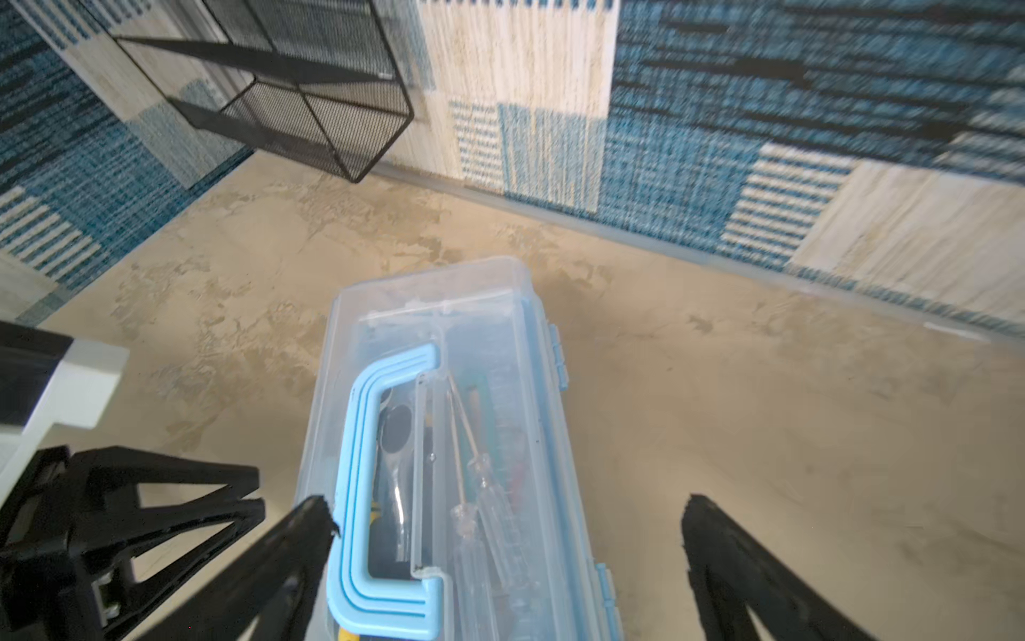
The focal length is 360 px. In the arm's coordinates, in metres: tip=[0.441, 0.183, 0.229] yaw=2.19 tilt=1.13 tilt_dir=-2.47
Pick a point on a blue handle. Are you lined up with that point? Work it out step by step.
Blue handle: at (393, 608)
Going straight down, the gripper lands at: (535, 580)
Gap right in the picture ≈ -0.058 m
Gap up in the picture ≈ -0.015 m
Picture right, in the arm's axes = (cos(yaw), sin(yaw)) = (cos(2.19), sin(2.19)) = (-0.580, 0.814)
Picture up, in the arm's axes = (-sin(yaw), cos(yaw)) = (-0.814, -0.580)
Move = gap right * picture right + gap up * picture up = -0.058 * (-0.580, 0.814) + (-0.015) * (-0.814, -0.580) = (0.046, -0.039) m
New position = tip + move = (0.441, 0.183) + (0.046, -0.039) = (0.487, 0.144) m
Distance to move = sqrt(0.046^2 + (-0.039)^2) = 0.060 m
Lined up (within 0.02 m)? 0.060 >= 0.02, so no
